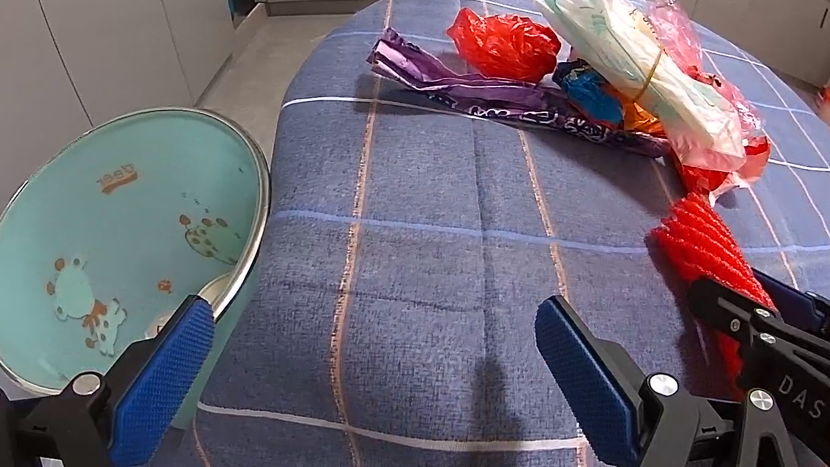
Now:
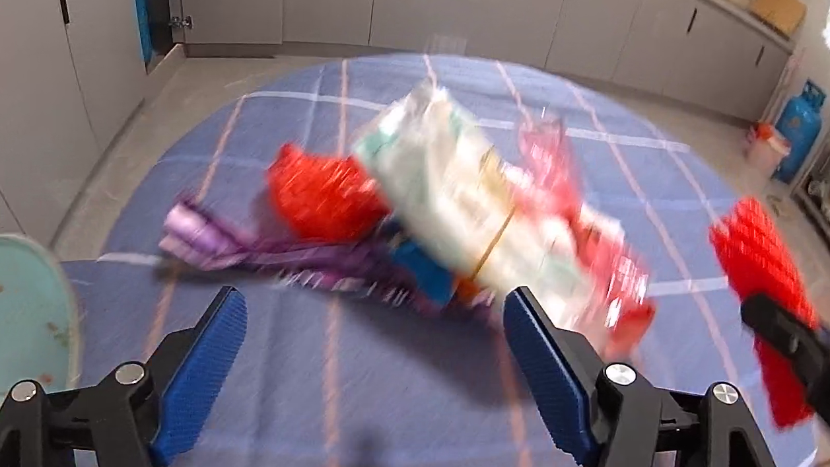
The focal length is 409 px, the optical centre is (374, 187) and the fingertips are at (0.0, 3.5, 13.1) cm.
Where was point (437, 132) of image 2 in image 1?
out of view
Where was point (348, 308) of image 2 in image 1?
[533, 136]
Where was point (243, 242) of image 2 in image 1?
[446, 74]
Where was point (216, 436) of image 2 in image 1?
[445, 228]
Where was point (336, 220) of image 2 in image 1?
[522, 59]
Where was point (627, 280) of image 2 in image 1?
[746, 117]
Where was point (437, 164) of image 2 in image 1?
[606, 5]
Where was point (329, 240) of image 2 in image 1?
[514, 79]
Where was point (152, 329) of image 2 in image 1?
[364, 145]
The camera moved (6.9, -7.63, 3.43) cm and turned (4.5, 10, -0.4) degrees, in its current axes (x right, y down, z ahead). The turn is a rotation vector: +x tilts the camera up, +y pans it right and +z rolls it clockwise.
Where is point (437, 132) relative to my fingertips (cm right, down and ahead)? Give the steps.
In image 1: out of view, so can't triangulate
Estimated depth ≈ 18.4 cm
Right of the camera = (x - centre x) · depth / focal length = (437 - 374) · 18.4 / 409 = 2.8 cm
Down from the camera = (y - centre y) · depth / focal length = (132 - 187) · 18.4 / 409 = -2.5 cm
From the fingertips = (right, down, depth) - fingertips = (2.8, -2.5, 18.4) - (0.0, 3.5, 13.1) = (2.8, -6.0, 5.3) cm
Would closing now pinch that exact spot? no
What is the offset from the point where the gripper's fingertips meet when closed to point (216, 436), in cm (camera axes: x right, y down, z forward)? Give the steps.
In image 1: (445, 228)
Lens distortion: too large to triangulate
Estimated depth ≈ 14.3 cm
Right of the camera ≈ -6.8 cm
Down from the camera ≈ 10.7 cm
From the fingertips = (right, down, depth) - fingertips = (-6.8, 10.7, 14.3) - (0.0, 3.5, 13.1) = (-6.8, 7.2, 1.2) cm
Would closing now pinch that exact spot? no
